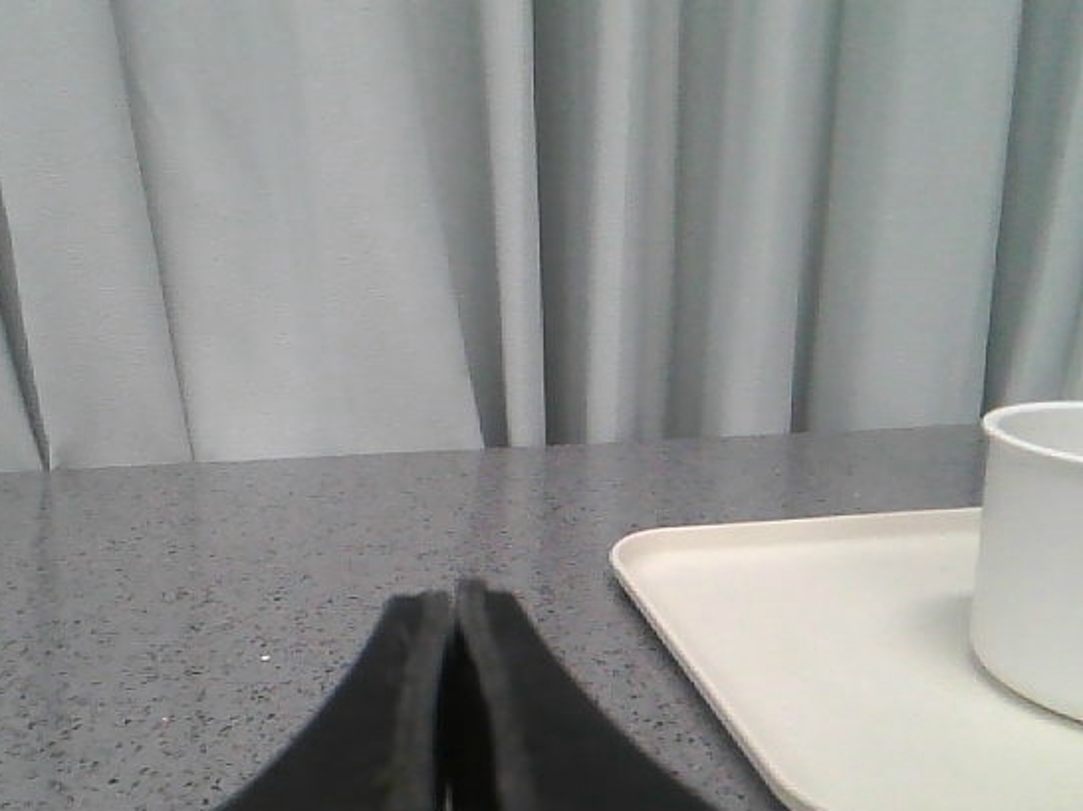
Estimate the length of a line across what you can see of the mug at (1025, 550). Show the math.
True size ≈ 10.2 cm
Edge pixels: (1025, 405), (1025, 698)
Apparent size = 698 - 405 = 293 px
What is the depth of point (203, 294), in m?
0.617
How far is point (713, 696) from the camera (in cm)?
31.2
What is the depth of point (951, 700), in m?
0.326
